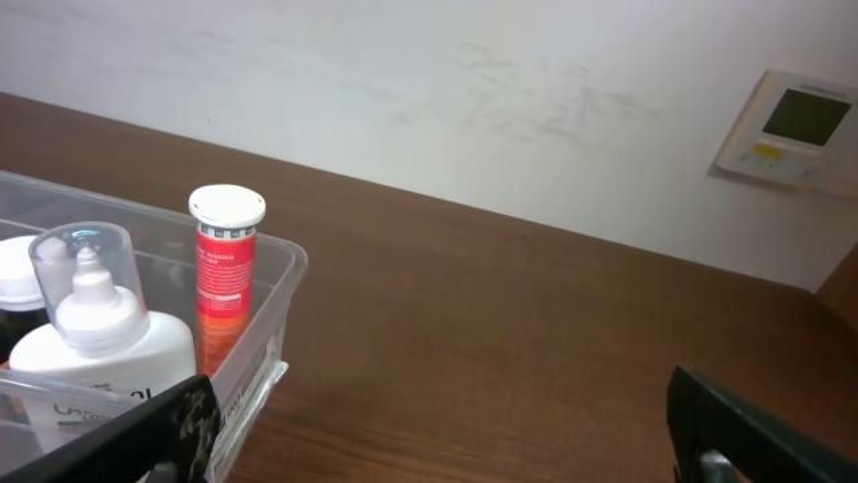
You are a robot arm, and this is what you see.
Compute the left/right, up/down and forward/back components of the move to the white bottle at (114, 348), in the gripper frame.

0.120 m left / 0.036 m down / 0.061 m forward

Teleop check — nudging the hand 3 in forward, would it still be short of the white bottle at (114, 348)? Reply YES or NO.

NO

